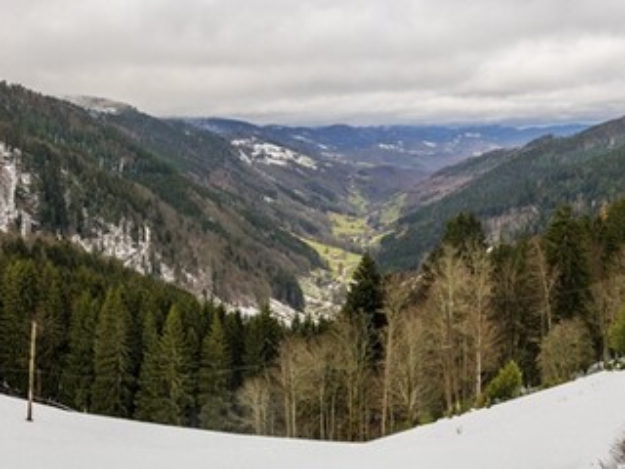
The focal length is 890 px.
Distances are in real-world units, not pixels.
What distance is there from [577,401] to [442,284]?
18640mm

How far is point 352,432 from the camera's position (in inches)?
2381

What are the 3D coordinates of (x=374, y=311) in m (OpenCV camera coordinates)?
(4.65, 5.69, 65.51)

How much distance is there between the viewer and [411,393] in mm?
50547

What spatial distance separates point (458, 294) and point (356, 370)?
9.34 m

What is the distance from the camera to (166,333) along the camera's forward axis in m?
75.0

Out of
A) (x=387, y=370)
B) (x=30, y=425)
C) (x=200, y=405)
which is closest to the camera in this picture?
(x=30, y=425)

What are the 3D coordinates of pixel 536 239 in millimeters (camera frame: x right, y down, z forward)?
(19607, 435, 75906)

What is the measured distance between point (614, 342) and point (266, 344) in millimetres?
42651

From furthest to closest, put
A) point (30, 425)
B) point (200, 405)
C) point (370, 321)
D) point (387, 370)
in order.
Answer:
point (200, 405) → point (370, 321) → point (387, 370) → point (30, 425)

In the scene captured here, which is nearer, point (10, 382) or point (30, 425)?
point (30, 425)

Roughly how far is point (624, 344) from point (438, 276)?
52.7ft

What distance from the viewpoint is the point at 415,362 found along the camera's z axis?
50.0 m

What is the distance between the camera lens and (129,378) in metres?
77.7

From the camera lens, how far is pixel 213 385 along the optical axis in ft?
249

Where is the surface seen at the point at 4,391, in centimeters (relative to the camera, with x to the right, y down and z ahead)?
(-2573, 1340, 8022)

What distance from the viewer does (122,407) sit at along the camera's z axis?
257ft

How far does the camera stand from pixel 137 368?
79311mm

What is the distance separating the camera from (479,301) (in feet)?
164

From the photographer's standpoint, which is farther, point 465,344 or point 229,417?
point 229,417

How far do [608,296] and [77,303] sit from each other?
4757 centimetres

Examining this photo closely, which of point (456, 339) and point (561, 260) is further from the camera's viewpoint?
point (561, 260)

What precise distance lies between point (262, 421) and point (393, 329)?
14.0 meters
